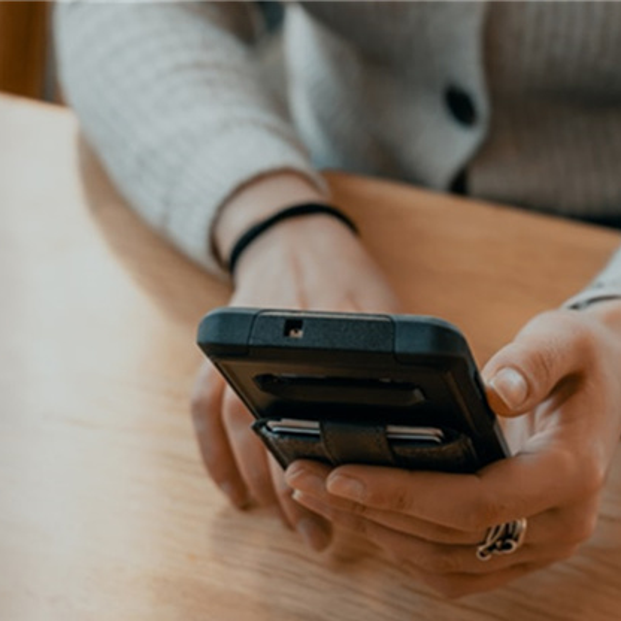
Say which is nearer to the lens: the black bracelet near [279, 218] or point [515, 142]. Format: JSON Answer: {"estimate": "black bracelet near [279, 218]"}
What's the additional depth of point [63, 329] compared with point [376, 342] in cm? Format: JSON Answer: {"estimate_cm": 22.1}
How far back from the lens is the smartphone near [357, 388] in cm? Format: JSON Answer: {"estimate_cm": 57.0}
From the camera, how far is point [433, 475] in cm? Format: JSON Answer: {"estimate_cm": 62.6}
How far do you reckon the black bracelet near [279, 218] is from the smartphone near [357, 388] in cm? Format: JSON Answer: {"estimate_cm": 22.6}
